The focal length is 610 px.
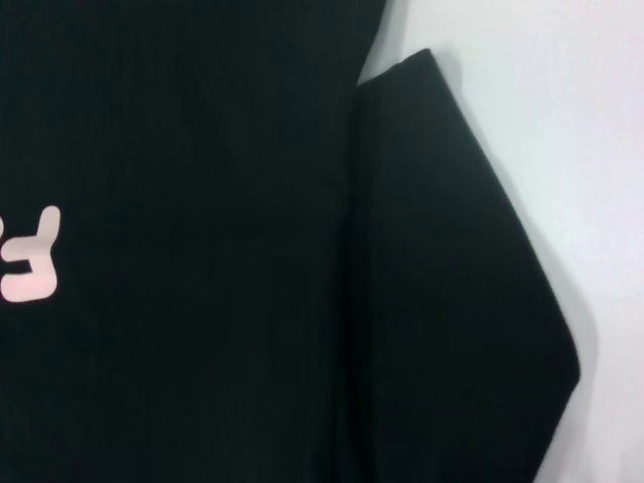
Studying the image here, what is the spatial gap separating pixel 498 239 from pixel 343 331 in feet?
0.221

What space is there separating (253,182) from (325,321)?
0.228ft

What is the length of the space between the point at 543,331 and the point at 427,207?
61 mm

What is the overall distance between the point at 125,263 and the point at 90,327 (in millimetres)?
33

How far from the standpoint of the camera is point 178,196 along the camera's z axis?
0.275 m

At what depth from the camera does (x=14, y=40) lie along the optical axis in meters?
0.337

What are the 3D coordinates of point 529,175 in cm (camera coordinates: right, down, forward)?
(7.3, -2.4, 22.2)

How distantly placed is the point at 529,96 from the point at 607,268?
69mm

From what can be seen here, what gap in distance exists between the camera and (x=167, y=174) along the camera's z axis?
280 mm

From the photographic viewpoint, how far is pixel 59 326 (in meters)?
0.283

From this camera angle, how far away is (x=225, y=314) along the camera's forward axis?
0.253 metres

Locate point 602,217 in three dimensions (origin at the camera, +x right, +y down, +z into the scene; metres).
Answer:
(0.093, -0.009, 0.210)

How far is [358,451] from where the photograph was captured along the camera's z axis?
22.4 centimetres

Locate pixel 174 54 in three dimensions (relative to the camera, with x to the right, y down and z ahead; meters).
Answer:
(-0.073, -0.090, 0.294)

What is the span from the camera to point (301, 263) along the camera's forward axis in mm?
245

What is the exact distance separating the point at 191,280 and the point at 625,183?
0.172 m

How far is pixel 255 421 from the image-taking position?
0.239 meters

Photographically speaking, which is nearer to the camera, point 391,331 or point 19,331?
point 391,331

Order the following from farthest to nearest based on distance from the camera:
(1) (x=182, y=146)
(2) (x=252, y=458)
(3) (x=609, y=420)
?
(1) (x=182, y=146), (2) (x=252, y=458), (3) (x=609, y=420)

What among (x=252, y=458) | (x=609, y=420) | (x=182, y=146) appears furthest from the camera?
(x=182, y=146)

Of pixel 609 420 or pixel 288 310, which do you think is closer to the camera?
pixel 609 420

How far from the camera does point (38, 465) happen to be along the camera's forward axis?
0.890 ft

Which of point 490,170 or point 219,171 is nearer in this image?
point 490,170
